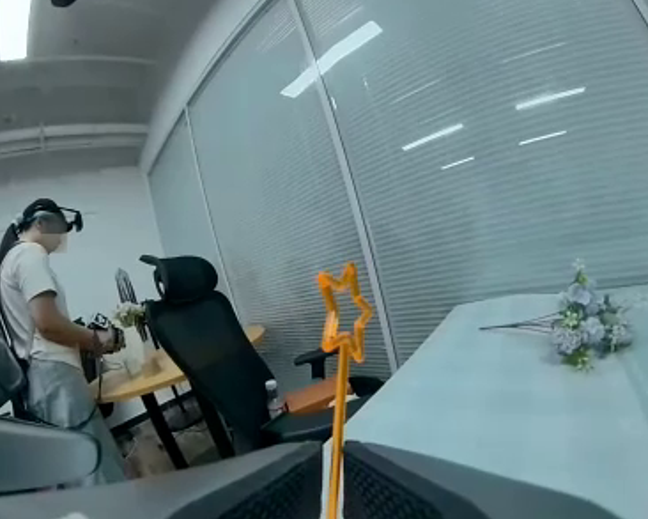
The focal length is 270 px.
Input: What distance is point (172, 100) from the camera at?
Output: I'd estimate 194.0 cm.
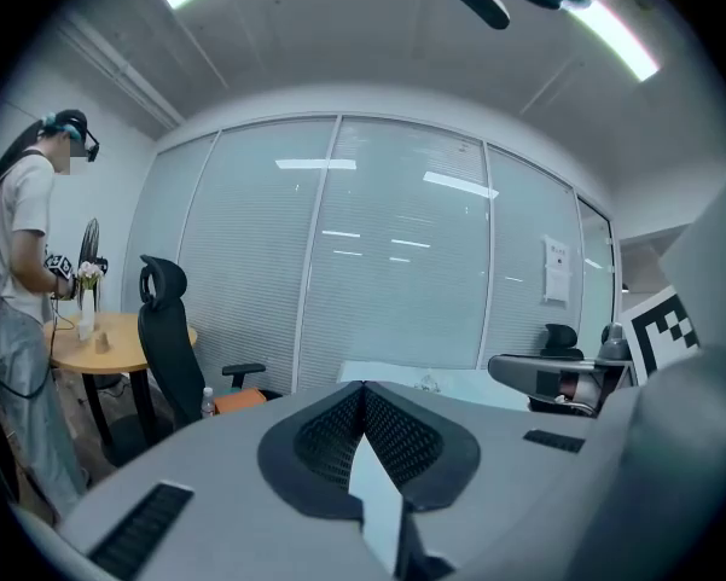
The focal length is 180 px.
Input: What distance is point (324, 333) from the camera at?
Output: I'd estimate 100.4 cm.
